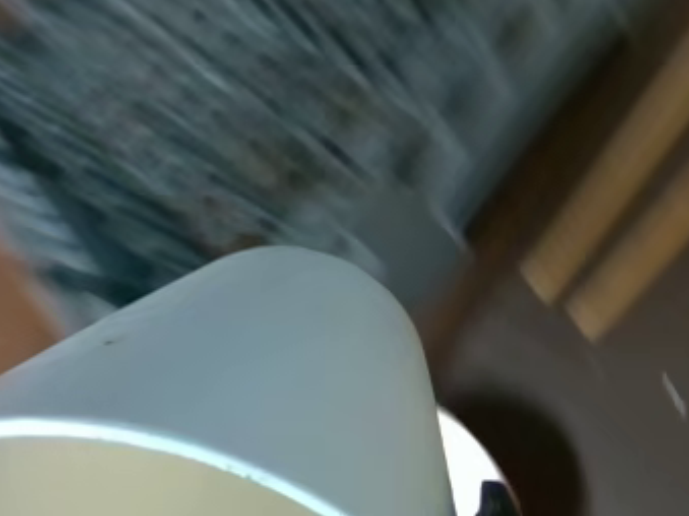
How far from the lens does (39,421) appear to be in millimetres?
69

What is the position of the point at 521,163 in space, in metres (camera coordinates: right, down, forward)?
(0.098, -0.052, 0.356)

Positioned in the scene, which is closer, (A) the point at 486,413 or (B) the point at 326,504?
(B) the point at 326,504

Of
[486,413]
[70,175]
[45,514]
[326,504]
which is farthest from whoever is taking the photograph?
[70,175]

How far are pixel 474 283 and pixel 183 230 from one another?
0.23m

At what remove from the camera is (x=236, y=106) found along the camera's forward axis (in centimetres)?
50.8

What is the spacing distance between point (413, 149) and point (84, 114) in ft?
1.27

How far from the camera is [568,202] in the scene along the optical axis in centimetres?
34.8

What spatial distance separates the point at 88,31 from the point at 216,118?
0.694 ft

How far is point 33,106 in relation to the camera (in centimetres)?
64.1

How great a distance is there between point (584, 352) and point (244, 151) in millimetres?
281

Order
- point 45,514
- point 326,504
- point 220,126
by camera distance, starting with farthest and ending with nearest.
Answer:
point 220,126 > point 45,514 > point 326,504

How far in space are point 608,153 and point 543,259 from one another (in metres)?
0.07

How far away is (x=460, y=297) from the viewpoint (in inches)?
14.28

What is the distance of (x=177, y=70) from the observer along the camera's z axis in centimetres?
55.9

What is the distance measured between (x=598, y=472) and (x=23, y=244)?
35.4cm

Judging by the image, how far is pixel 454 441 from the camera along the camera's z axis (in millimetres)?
289

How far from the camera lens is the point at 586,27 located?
33.1 centimetres

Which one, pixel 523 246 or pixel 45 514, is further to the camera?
pixel 523 246

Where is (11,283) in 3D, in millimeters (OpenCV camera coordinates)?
(-282, 23, 616)

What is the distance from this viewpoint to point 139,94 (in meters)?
0.58

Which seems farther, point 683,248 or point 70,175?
point 70,175

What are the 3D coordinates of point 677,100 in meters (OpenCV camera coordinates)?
(0.177, -0.084, 0.332)
